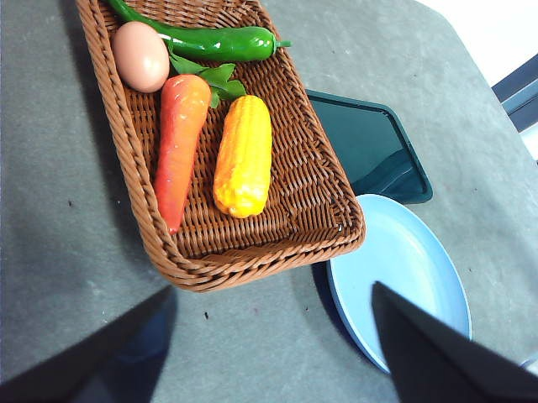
<question>Which is nearer in depth, the brown wicker basket seen at <336, 231> or the plate seen at <403, 269>?</question>
<answer>brown wicker basket</answer>
<question>The corn seen at <245, 154> width (millimetres)?</question>
<answer>45</answer>
<question>Where along the depth axis is the green pepper seen at <211, 43>, counting from the camera (millimetres)?</question>
<answer>373</answer>
